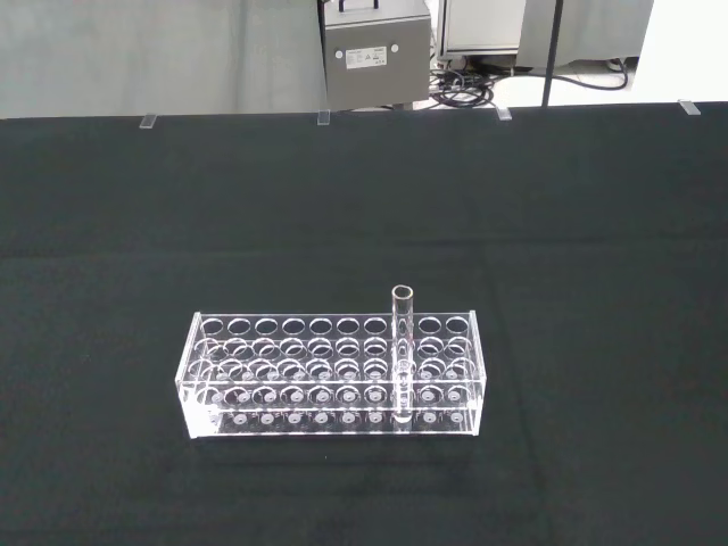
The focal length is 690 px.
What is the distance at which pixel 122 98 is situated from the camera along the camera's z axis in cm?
173.3

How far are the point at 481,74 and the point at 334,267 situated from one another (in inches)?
87.50

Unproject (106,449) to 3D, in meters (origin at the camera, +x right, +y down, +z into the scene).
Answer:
(-0.221, 0.149, 0.593)

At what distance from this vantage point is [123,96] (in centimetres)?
173.2

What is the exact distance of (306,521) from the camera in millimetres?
541

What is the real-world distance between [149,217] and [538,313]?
1.548 ft

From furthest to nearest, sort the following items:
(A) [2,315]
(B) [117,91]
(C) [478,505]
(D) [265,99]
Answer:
1. (D) [265,99]
2. (B) [117,91]
3. (A) [2,315]
4. (C) [478,505]

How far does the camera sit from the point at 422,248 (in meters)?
0.802

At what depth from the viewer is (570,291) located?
2.451 ft

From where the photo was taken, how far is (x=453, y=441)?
0.598 meters

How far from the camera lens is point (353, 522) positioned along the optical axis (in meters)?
0.540

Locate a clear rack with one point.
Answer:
(330,375)

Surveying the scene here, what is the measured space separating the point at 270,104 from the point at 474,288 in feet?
4.437

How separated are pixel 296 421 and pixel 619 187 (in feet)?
1.780

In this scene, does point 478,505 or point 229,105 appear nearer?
point 478,505

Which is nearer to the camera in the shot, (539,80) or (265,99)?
(265,99)

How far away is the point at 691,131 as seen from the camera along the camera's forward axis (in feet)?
3.326

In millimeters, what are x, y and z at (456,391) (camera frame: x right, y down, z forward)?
(76, 101, 595)
